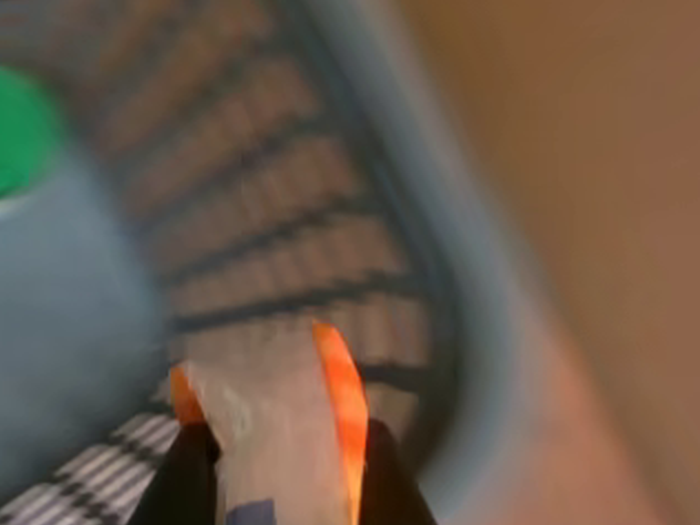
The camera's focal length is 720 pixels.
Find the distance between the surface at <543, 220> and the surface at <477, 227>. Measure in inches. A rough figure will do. 16 inches
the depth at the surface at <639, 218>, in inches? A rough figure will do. 23 inches
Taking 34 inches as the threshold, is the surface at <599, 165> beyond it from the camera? no
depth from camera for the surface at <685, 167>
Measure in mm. 529 millimetres
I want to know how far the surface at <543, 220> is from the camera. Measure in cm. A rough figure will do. 64 centimetres
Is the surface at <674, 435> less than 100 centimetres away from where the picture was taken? yes
